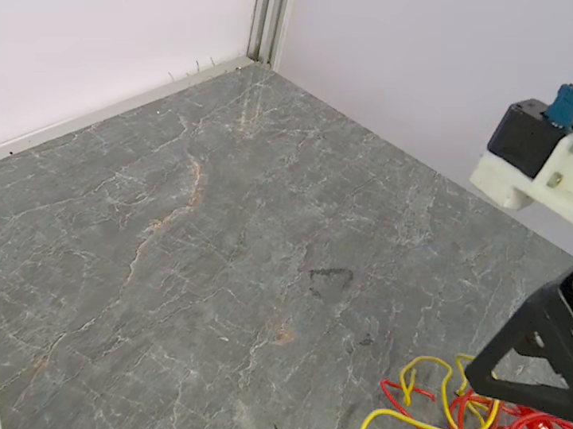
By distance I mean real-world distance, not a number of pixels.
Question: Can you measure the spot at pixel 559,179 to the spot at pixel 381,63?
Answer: 455 mm

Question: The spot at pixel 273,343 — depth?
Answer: 407 mm

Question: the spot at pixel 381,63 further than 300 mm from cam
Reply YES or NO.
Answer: YES

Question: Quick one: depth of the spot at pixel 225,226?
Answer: 487 mm

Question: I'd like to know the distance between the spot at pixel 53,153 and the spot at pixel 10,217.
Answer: 94 mm

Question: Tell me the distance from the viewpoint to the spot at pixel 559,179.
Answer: 273 mm

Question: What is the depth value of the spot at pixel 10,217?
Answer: 433 mm

